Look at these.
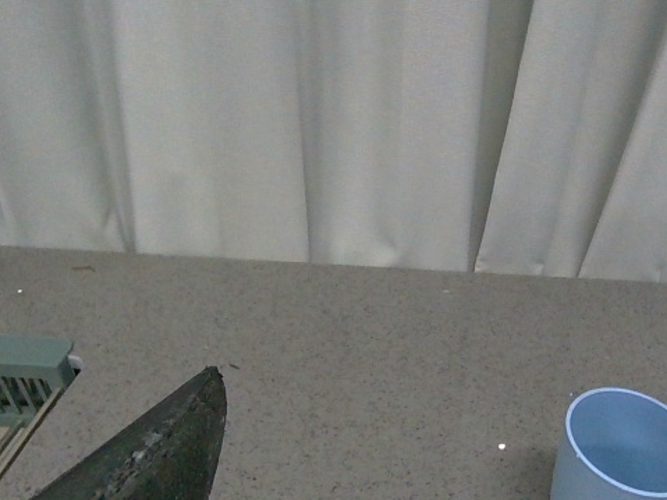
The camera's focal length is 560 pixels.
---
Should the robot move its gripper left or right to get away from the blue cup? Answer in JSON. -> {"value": "left"}
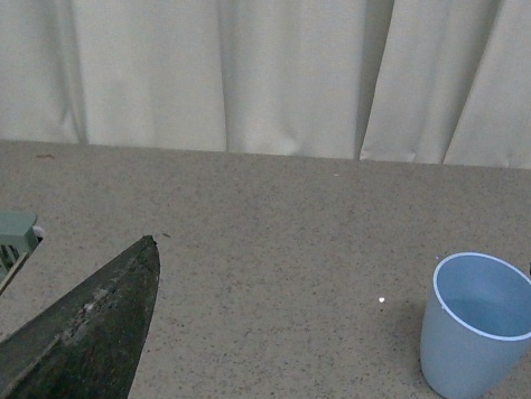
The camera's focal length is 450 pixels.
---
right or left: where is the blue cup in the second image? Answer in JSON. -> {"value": "right"}
